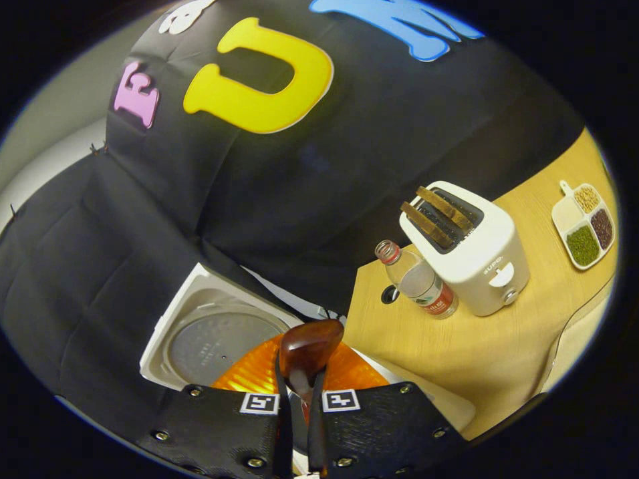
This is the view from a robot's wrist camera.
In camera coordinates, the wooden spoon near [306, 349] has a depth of 0.079 metres.
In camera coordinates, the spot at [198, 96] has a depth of 0.338 metres.
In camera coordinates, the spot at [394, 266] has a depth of 0.273 metres.
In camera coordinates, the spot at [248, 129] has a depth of 0.394 metres.
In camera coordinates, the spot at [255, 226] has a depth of 0.543 metres.
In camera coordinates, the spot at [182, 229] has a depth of 0.531 metres.
